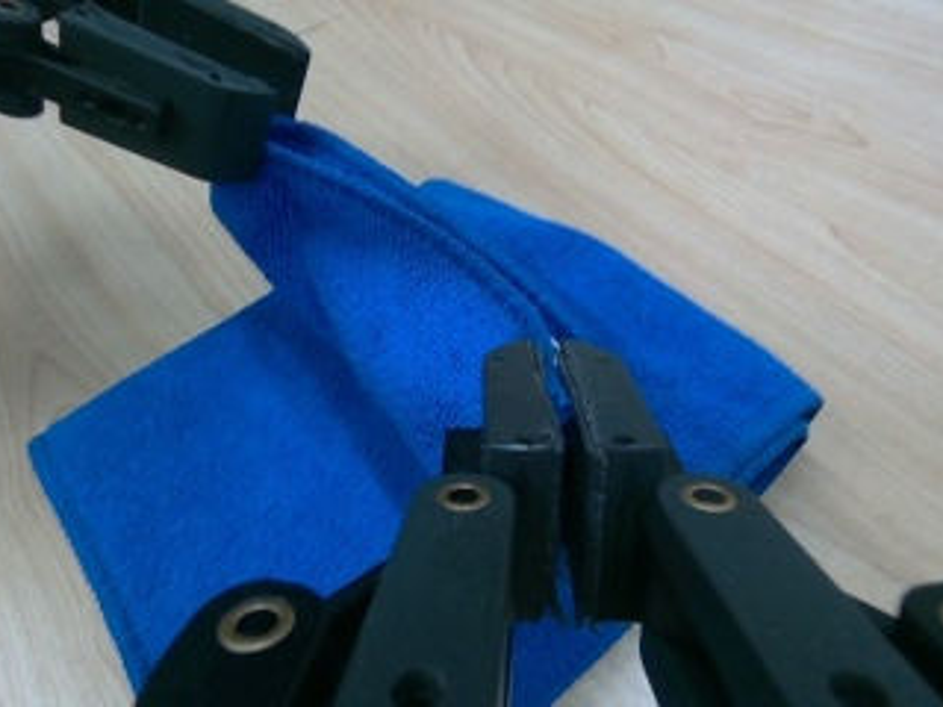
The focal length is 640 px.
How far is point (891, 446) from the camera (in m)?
0.170
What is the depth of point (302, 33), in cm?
34.9
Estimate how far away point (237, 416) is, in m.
0.187
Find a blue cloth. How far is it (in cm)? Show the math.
Pixel: (234, 472)
Endpoints: (33, 459), (637, 268)
Apparent span = √((637 - 33)² + (459 - 268)²) = 633 px
Physical span ≈ 17.7 cm
Distance = focal length · physical span / apparent span = 640 · 17.7 / 633 = 17.9 cm
